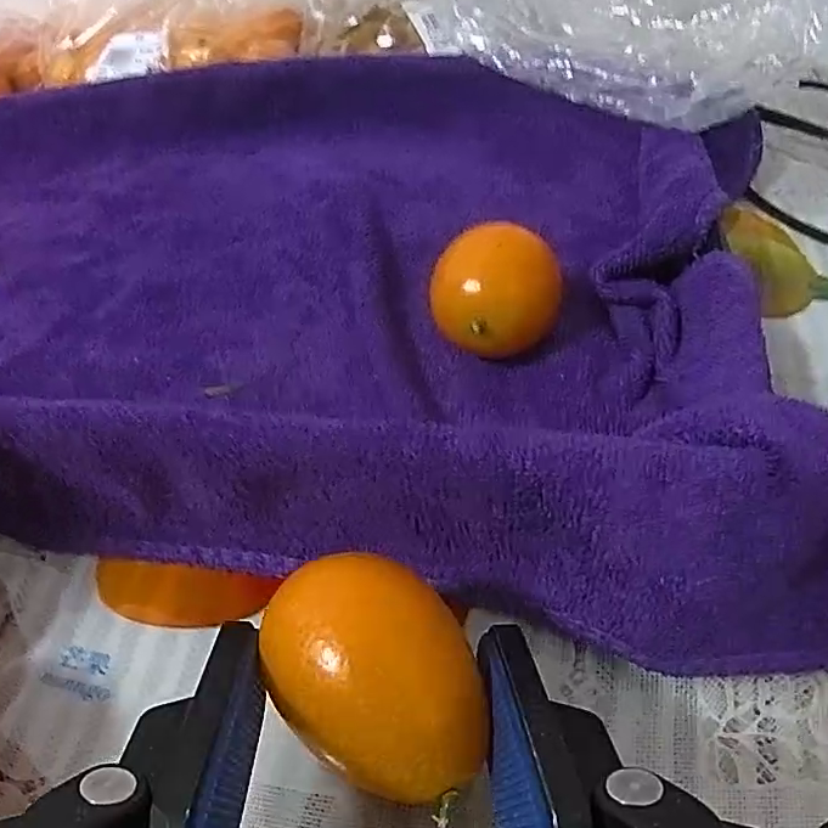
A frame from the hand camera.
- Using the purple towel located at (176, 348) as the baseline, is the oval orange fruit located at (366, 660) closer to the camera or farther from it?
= closer
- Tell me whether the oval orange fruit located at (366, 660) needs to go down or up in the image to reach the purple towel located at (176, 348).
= up
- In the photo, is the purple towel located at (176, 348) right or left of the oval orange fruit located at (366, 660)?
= left
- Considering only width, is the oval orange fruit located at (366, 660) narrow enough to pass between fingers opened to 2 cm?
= no
